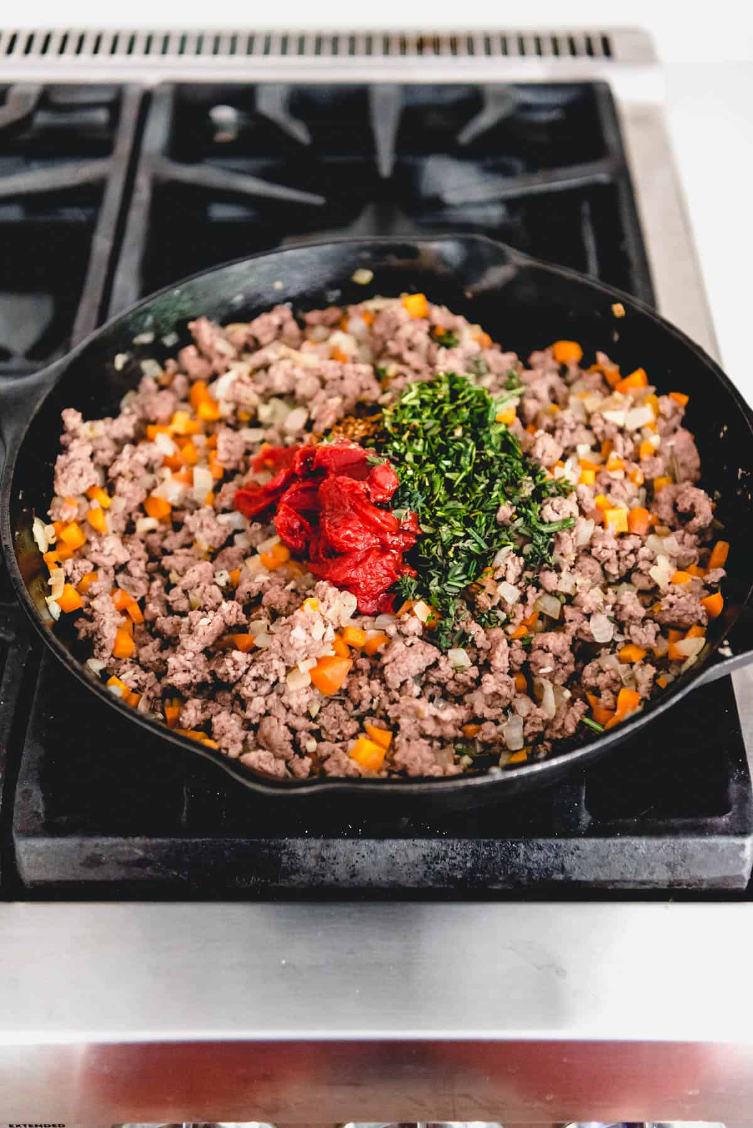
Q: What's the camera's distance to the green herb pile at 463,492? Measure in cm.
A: 57.7 cm
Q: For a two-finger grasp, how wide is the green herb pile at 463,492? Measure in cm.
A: 7.2 cm
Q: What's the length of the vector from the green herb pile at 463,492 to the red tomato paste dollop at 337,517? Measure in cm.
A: 5.9 cm
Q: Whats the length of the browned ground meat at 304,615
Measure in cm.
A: 27.7 cm
